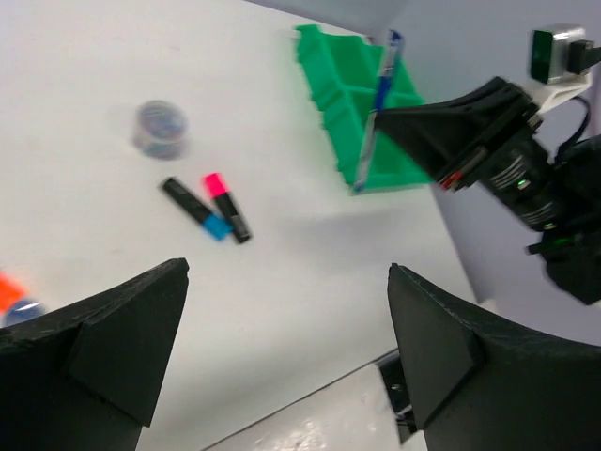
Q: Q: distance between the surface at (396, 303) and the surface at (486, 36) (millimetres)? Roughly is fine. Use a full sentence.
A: The segment joining the surface at (396, 303) and the surface at (486, 36) has a length of 815 mm.
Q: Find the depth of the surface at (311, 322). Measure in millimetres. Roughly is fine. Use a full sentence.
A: The surface at (311, 322) has a depth from the camera of 534 mm.
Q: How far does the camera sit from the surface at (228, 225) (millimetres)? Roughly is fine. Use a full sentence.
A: The distance from the camera to the surface at (228, 225) is 497 mm.
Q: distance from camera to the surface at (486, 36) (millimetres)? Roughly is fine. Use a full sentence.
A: The camera is separated from the surface at (486, 36) by 742 mm.
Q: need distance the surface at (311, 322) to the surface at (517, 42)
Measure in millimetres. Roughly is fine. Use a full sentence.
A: Measured in 3D, the distance from the surface at (311, 322) to the surface at (517, 42) is 658 mm.
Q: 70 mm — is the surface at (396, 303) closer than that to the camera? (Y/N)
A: N.
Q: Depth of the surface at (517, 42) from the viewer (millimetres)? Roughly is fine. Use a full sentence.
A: The depth of the surface at (517, 42) is 701 mm.
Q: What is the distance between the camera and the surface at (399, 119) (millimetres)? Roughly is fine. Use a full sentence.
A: The surface at (399, 119) sits 331 mm from the camera.
